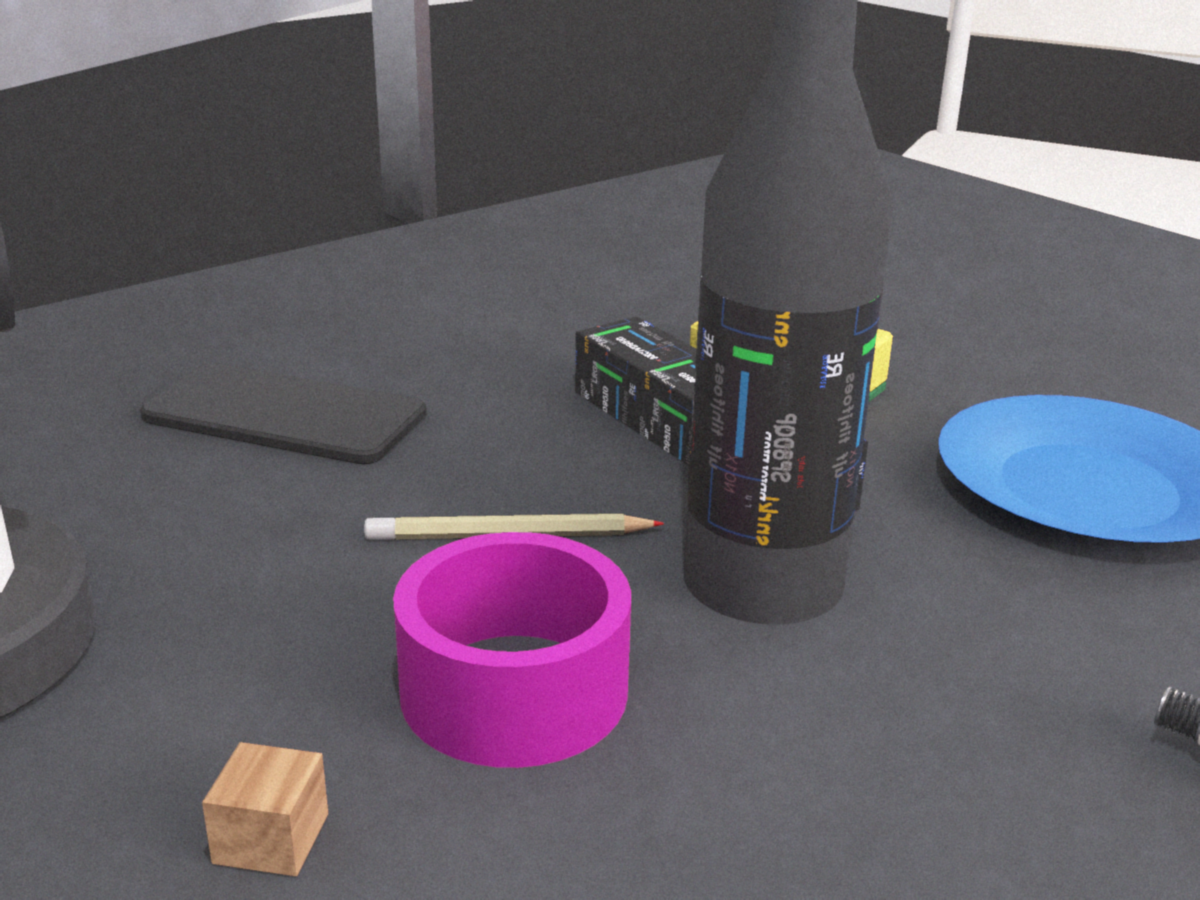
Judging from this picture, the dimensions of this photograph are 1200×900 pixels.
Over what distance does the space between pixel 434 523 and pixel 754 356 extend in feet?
0.640

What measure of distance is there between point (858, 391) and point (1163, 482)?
0.252m

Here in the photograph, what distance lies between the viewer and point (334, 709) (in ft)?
1.752

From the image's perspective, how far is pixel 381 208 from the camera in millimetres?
3079

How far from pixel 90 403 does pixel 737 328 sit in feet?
1.406

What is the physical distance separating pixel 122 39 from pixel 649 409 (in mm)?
4242

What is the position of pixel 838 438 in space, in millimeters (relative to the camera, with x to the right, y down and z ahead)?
(100, -5, 555)

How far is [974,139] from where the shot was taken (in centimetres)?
194.7

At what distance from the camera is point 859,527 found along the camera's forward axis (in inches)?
26.29

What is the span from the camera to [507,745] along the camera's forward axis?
50.1cm

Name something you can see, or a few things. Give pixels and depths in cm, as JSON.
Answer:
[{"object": "block", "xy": [266, 809], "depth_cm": 44.1}]

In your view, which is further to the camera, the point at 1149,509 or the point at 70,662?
the point at 1149,509

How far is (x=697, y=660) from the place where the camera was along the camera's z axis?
568 mm

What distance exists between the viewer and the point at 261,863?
453 mm

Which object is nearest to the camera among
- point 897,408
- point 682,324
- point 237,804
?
point 237,804

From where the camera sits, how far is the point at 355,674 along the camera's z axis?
55.4cm

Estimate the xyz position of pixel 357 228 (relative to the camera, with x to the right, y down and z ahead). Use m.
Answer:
(-0.541, -0.495, 2.949)

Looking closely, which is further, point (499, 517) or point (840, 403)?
point (499, 517)
